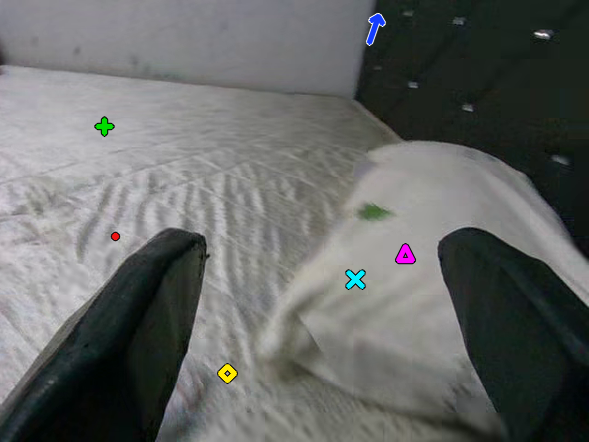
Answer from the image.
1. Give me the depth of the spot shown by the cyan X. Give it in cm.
36.7
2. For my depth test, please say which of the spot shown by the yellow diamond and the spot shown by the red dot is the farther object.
spot shown by the red dot
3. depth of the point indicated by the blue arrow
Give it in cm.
127.8
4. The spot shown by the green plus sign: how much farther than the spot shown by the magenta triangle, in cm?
51.0
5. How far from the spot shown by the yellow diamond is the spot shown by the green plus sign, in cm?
74.1
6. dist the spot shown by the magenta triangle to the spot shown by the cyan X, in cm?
6.1
